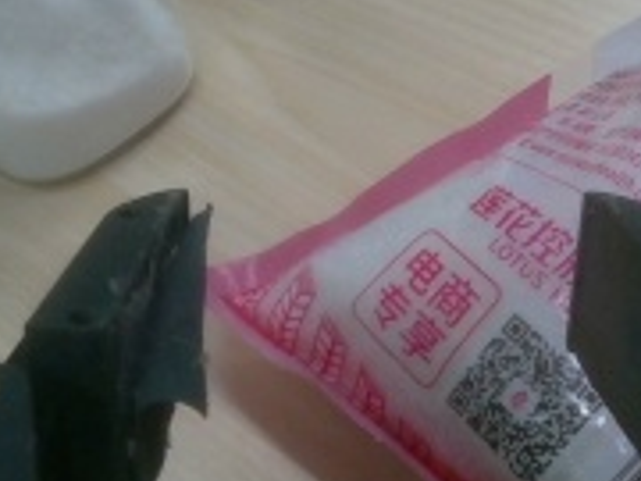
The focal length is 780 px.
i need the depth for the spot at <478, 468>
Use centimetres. Looks like 14.1 centimetres.
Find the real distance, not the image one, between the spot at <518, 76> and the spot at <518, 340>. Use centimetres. Around 13.5 centimetres, point to point.
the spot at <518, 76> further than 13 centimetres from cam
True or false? true
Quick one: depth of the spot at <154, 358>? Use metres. Depth: 0.083 metres.
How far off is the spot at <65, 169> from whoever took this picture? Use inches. 8.7 inches from the camera.
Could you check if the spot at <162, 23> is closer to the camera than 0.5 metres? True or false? true
